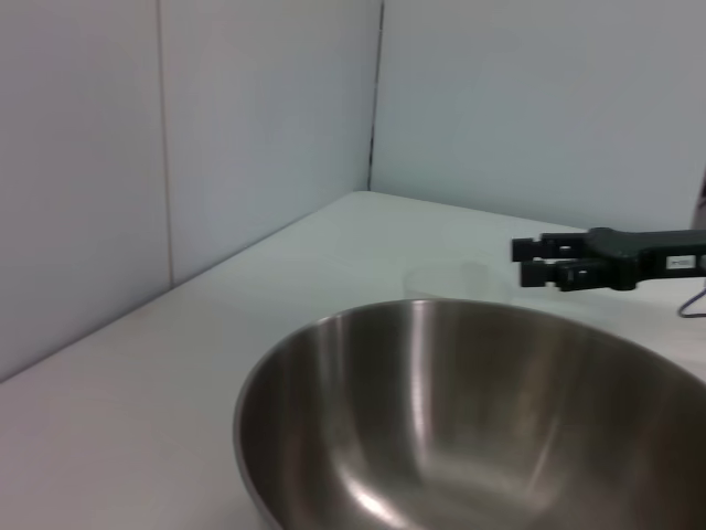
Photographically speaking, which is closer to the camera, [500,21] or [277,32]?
[277,32]

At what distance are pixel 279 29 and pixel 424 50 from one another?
0.787ft

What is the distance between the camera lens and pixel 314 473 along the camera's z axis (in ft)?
1.091

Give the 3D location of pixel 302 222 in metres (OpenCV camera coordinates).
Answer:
(-0.049, -0.051, 0.762)

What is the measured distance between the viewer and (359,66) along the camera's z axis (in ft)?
2.653

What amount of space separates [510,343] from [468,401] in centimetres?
4.0

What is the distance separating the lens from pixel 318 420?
13.40 inches

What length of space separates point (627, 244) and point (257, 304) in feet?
0.962

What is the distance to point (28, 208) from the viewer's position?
1.443ft

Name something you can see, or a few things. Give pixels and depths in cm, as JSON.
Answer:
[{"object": "bowl", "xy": [473, 421], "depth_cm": 37.9}, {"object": "faint cup", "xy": [447, 282], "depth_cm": 62.9}]

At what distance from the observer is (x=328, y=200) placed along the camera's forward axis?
2.696ft

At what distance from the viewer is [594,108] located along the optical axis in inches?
29.79

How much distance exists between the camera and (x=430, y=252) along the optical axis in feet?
2.291

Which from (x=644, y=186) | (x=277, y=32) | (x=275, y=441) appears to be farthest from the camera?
(x=644, y=186)

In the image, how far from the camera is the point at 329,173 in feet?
2.652

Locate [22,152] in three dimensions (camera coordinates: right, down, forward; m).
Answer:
(-0.203, -0.072, 0.427)

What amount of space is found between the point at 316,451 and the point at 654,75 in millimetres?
593

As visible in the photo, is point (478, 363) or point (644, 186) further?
point (644, 186)
